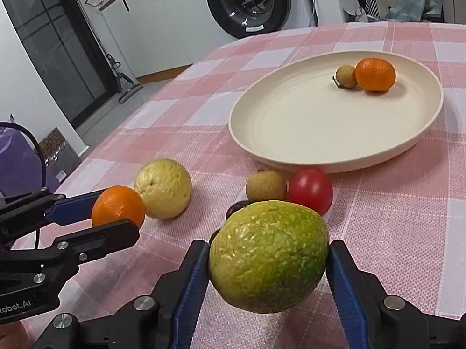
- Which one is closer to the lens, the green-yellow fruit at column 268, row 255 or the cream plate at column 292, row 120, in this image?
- the green-yellow fruit
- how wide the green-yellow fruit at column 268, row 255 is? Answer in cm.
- about 4.4 centimeters
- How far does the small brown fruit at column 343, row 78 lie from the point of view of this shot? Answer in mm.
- about 273 millimeters
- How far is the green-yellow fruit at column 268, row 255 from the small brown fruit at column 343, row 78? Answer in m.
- about 0.232 meters
